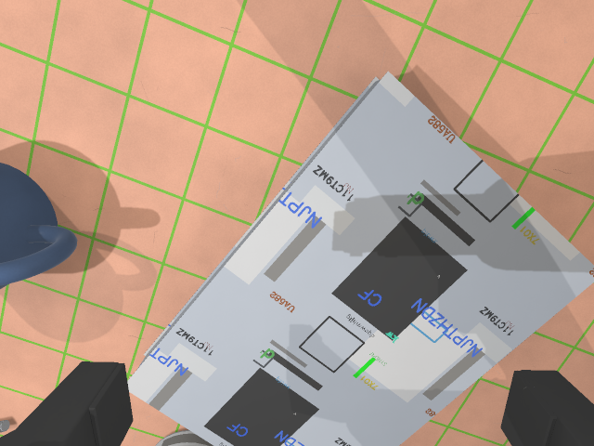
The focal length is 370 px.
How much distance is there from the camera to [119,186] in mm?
229

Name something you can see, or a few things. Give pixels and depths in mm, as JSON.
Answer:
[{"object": "book", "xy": [363, 291], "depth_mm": 209}]

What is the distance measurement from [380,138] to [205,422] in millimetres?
202

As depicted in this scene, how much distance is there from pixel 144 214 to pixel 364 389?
17.3 cm

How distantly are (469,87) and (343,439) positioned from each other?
226mm

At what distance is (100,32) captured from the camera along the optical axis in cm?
20.4

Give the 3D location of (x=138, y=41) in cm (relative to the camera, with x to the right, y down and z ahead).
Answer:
(-8.6, -9.9, 20.5)

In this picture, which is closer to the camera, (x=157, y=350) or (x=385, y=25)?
(x=385, y=25)

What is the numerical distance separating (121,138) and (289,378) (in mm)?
174

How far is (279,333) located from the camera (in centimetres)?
21.8

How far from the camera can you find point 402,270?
0.205 metres

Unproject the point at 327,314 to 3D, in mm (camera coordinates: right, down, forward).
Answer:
(17, 52, 214)

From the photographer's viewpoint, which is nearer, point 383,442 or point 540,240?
point 540,240

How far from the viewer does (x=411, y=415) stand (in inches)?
9.20

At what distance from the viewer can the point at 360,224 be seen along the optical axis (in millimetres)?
198

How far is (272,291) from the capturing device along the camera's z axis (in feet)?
0.690

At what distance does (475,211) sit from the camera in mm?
195
